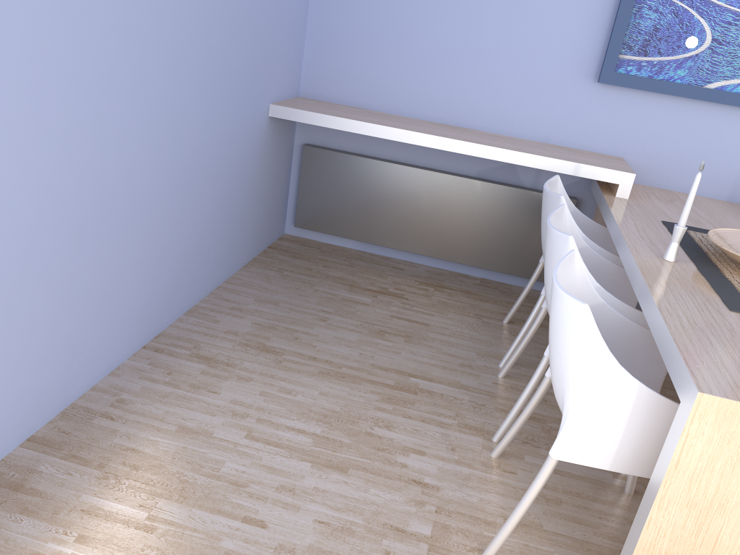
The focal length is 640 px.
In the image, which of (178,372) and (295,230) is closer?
(178,372)

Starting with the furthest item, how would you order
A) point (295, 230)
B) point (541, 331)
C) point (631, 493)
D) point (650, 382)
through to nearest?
point (295, 230)
point (541, 331)
point (631, 493)
point (650, 382)

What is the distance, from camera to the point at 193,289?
2876mm

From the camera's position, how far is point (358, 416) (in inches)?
91.4

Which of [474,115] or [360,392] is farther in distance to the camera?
[474,115]

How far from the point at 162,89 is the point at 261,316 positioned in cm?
110

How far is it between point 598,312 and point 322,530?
103 cm

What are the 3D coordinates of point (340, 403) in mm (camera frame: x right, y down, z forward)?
(-111, 468, 2378)

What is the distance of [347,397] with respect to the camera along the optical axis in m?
2.42

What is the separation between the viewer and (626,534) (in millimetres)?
1963

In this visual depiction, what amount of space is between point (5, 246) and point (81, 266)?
1.14ft

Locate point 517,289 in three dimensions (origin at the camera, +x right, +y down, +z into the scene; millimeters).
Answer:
(861, 69, 3733)

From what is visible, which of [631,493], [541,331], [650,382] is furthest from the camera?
[541,331]

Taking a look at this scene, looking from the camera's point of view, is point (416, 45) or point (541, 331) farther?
point (416, 45)

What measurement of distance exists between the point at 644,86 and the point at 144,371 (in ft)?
8.87

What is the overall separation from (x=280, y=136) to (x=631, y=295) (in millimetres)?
2033

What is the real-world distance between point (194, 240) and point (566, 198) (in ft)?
5.58

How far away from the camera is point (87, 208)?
1.99 m

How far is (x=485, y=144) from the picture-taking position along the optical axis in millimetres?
3120

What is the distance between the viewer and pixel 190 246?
2.75 metres

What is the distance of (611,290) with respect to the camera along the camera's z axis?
98.2 inches

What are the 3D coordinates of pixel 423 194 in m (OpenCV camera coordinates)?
(0.30, -0.47, 3.65)

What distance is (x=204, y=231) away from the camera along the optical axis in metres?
2.86
